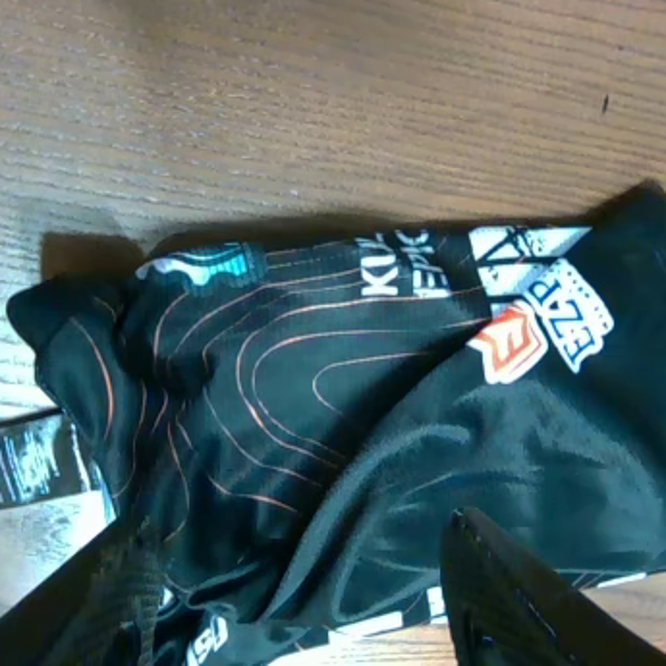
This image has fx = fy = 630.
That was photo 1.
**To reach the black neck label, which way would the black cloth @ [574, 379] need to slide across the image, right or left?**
left

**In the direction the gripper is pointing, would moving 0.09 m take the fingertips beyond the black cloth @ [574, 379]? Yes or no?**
no

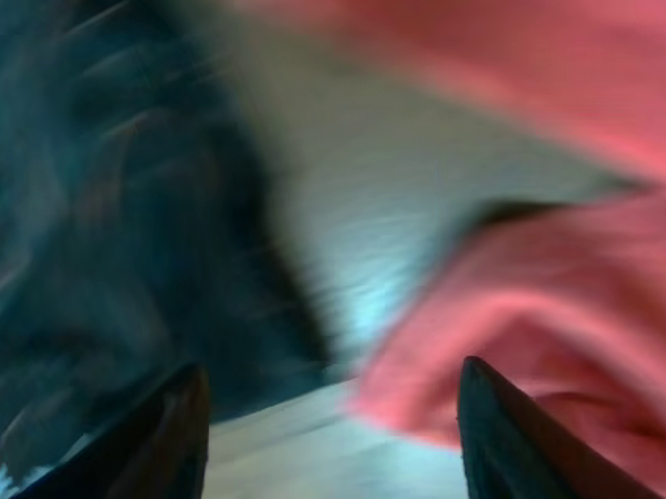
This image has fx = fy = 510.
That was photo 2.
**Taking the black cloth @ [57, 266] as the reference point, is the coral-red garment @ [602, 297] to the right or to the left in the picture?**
right

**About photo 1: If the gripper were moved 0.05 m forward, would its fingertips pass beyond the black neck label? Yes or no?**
no

